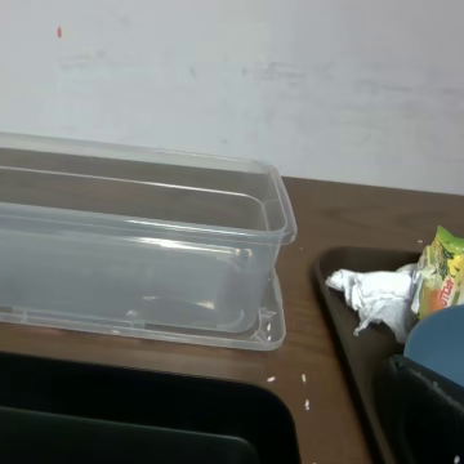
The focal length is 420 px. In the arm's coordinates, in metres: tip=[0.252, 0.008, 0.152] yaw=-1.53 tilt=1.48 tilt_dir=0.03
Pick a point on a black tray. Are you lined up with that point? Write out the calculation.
Black tray: pixel (76, 411)
Where the gripper would land if lowered straight down: below the picture
Error right in the picture: about -0.047 m
Error up in the picture: about 0.100 m
Picture right, in the arm's axes = (cos(yaw), sin(yaw)) = (cos(-1.53), sin(-1.53)) = (0.041, -0.999)
Picture up, in the arm's axes = (-sin(yaw), cos(yaw)) = (0.999, 0.041)
Move = error right * picture right + error up * picture up = -0.047 * (0.041, -0.999) + 0.100 * (0.999, 0.041) = (0.098, 0.051) m
Target = tip + move = (0.252, 0.008) + (0.098, 0.051) = (0.350, 0.059) m
Distance to move = sqrt(0.098^2 + 0.051^2) = 0.110 m
Lined up (within 0.02 m)? 0.110 >= 0.02, so no
